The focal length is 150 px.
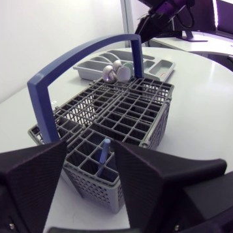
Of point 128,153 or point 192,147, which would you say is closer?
point 128,153

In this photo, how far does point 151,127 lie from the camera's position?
0.179 meters

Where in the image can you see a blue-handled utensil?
(105, 153)

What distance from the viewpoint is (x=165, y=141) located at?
1.025 feet

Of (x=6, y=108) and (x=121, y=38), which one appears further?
(x=6, y=108)

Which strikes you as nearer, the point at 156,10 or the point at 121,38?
the point at 121,38

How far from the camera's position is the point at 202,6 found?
99.6 cm

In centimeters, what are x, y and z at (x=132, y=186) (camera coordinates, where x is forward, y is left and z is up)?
(7.4, -1.0, -3.8)

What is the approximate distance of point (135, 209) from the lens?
0.070 meters

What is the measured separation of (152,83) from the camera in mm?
264

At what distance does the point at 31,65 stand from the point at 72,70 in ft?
0.697

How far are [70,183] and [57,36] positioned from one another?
78.1 cm

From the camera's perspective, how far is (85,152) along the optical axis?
0.532 feet

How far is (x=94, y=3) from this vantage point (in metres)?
0.840

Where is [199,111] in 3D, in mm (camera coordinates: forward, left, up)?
(380, -241, 10)

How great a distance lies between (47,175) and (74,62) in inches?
3.90

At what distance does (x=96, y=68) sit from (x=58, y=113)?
0.437 metres

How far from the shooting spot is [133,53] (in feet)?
0.829
